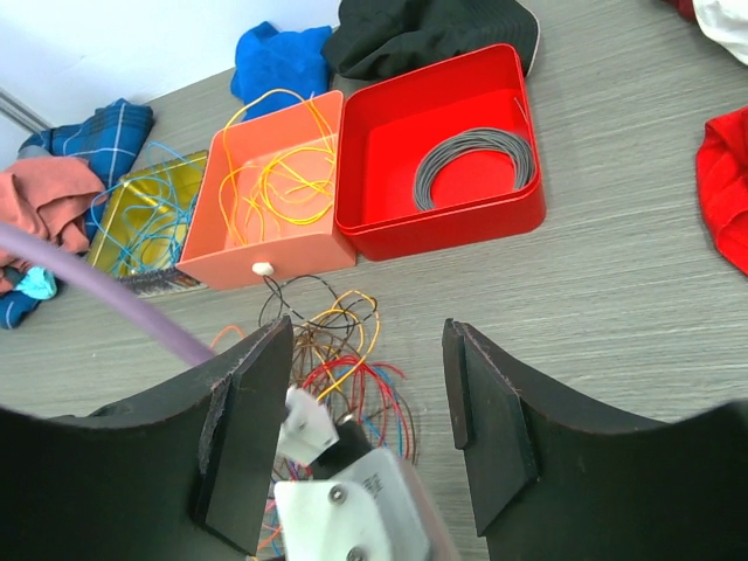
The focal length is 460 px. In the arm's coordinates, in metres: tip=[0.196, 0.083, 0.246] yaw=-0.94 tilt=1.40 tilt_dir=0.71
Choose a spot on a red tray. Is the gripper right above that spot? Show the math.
Red tray: at (399, 117)
Spot straight below the gripper: (505, 446)
Offset right in the image: about -0.069 m
Offset up in the image: about 0.363 m
Image right, in the arm's axes = (cos(yaw), sin(yaw)) = (cos(-0.94), sin(-0.94)) = (0.590, -0.808)
Image up, in the arm's axes = (-sin(yaw), cos(yaw)) = (0.808, 0.590)
Move = offset right * image right + offset up * image up = -0.069 * (0.590, -0.808) + 0.363 * (0.808, 0.590) = (0.253, 0.270) m
Goal = tip + move = (0.196, 0.083) + (0.253, 0.270) = (0.449, 0.353) m
Length of the move = sqrt(0.253^2 + 0.270^2) = 0.370 m
Lined up (within 0.02 m)? 0.370 >= 0.02, so no
